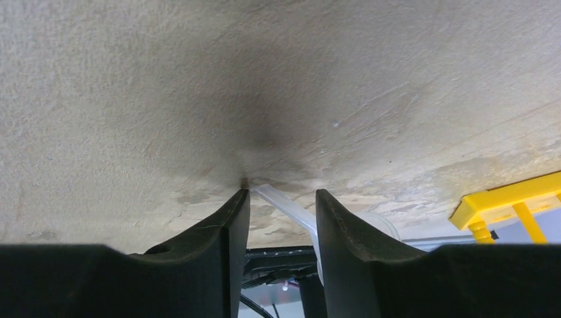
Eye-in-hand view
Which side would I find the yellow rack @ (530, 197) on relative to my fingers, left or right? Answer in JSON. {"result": "right"}
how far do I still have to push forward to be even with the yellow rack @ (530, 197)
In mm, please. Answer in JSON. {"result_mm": 36}
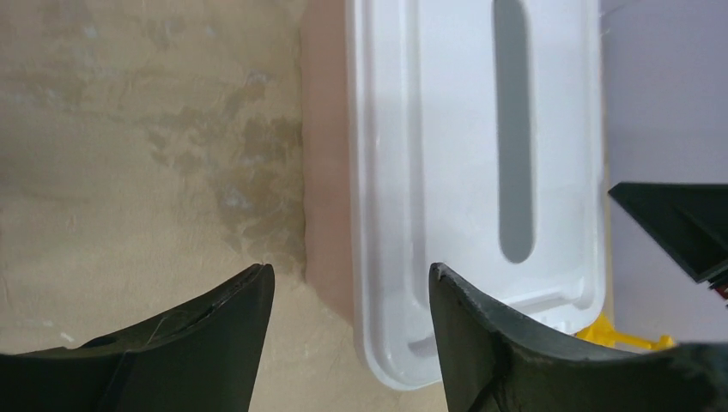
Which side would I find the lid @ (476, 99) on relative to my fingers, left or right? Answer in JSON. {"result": "right"}
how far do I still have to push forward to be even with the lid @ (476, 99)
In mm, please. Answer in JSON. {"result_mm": 106}
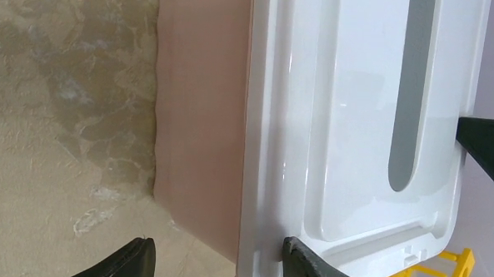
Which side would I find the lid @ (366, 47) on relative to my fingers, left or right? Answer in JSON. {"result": "right"}
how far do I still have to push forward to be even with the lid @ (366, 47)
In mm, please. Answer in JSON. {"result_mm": 75}
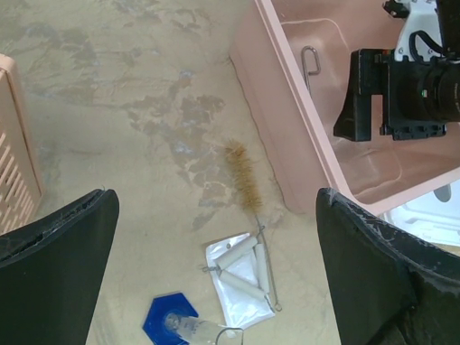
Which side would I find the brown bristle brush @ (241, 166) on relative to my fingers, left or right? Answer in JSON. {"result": "right"}
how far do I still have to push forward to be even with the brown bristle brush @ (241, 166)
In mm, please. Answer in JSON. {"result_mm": 218}
